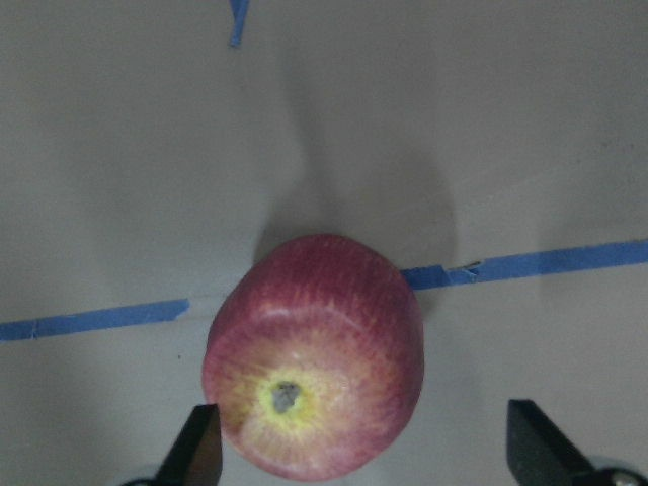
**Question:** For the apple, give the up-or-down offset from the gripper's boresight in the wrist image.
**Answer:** About 2.9 cm up.

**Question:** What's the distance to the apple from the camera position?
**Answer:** It's roughly 13.3 cm from the lens.

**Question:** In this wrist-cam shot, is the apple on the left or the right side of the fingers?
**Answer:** Left for the apple.

